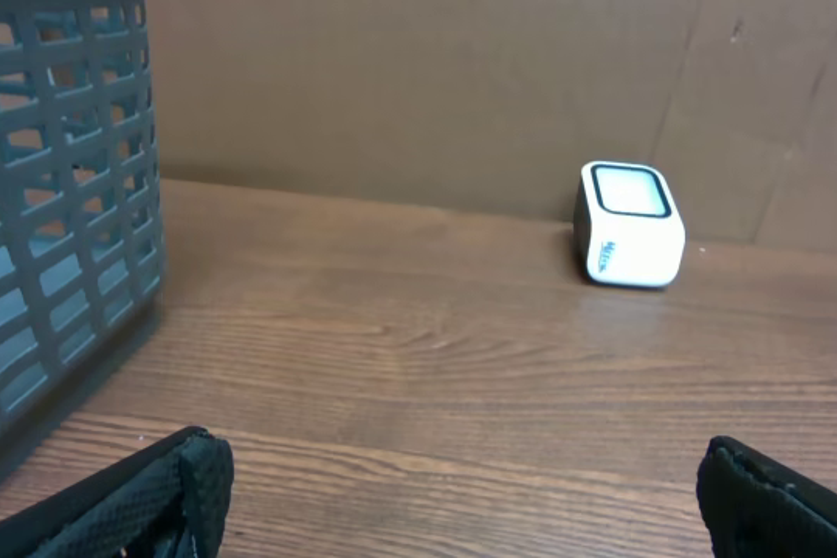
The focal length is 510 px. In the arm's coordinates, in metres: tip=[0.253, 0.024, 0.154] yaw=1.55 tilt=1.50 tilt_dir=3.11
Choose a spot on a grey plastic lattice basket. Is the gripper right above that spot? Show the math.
Grey plastic lattice basket: at (62, 241)
Spot straight below the gripper: below the image
Error right in the image ~ -0.202 m
Error up in the image ~ 0.168 m
Image right, in the arm's axes = (cos(yaw), sin(yaw)) = (cos(1.55), sin(1.55)) = (0.021, 1.000)
Image up, in the arm's axes = (-sin(yaw), cos(yaw)) = (-1.000, 0.021)
Move = error right * image right + error up * image up = -0.202 * (0.021, 1.000) + 0.168 * (-1.000, 0.021) = (-0.172, -0.198) m
Goal = tip + move = (0.253, 0.024) + (-0.172, -0.198) = (0.081, -0.174) m
Distance to move = sqrt((-0.172)**2 + (-0.198)**2) = 0.262 m
Lined up (within 0.02 m)? 0.262 >= 0.02, so no
